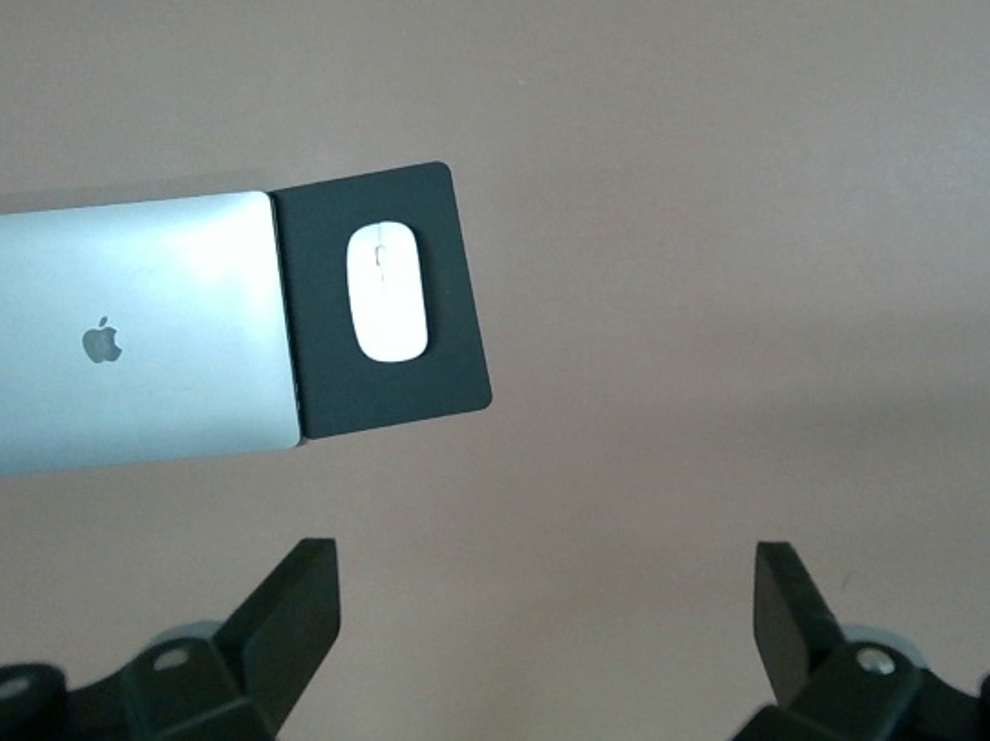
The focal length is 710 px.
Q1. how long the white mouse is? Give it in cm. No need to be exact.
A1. About 11 centimeters.

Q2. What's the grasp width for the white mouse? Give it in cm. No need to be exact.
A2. About 6 centimeters.

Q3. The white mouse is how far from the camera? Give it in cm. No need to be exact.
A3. About 58 centimeters.

